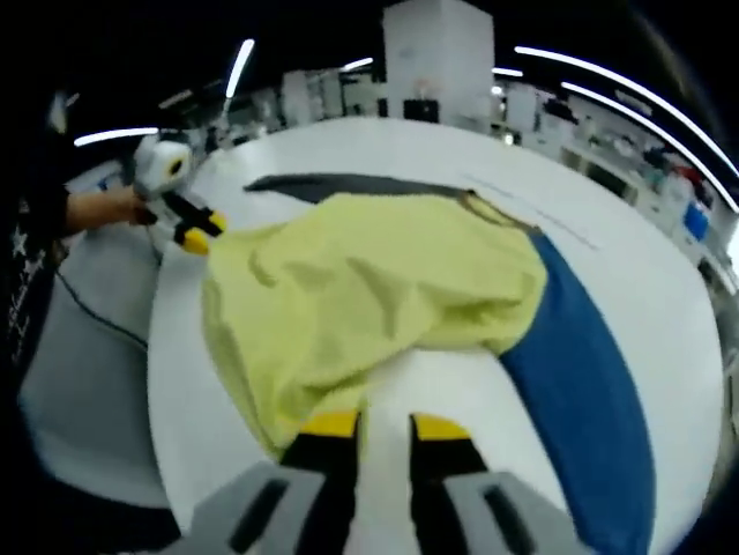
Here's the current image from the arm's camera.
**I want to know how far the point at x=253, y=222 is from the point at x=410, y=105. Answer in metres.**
roughly 2.71 metres

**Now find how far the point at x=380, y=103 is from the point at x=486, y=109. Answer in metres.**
roughly 1.68 metres

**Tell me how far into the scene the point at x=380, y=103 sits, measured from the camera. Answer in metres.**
roughly 2.64 metres

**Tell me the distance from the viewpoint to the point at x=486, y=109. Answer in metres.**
roughly 1.70 metres

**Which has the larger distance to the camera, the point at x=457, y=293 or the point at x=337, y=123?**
the point at x=337, y=123

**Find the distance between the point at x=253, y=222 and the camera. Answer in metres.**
roughly 0.33 metres

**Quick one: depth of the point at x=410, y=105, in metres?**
roughly 2.03 metres

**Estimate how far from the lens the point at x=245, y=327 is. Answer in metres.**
roughly 0.17 metres

